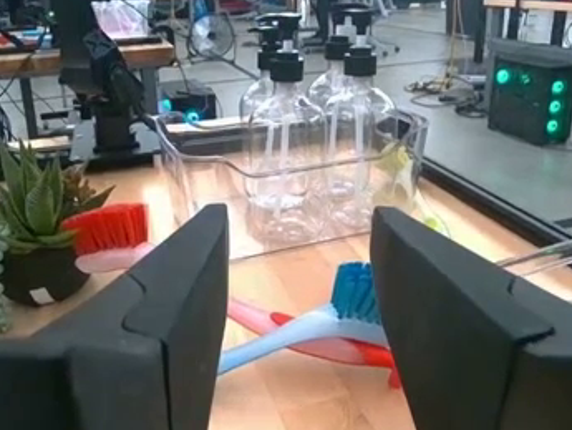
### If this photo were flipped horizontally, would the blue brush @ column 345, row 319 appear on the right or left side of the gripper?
left

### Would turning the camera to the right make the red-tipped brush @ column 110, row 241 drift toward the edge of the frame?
yes

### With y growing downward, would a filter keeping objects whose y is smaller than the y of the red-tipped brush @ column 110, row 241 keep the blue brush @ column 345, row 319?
no

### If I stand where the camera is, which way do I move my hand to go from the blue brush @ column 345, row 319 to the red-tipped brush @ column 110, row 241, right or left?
left

